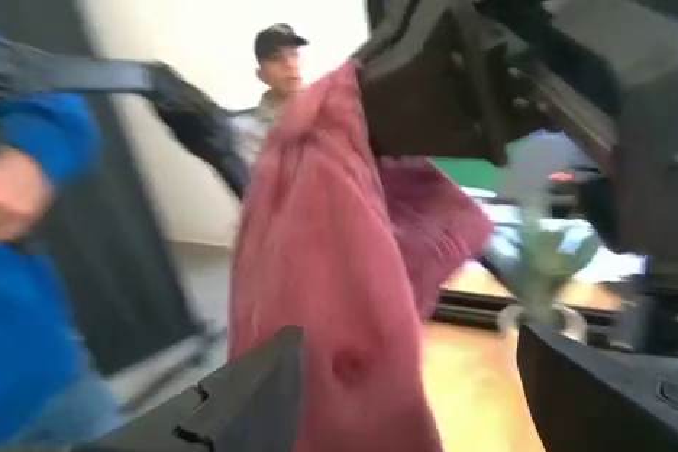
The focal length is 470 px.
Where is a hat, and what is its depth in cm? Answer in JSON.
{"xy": [277, 36], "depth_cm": 144.7}
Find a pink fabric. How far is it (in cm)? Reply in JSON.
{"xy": [358, 233], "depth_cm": 14.0}
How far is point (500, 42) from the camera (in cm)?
14.4
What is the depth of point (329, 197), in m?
0.14
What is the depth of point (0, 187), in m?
0.50
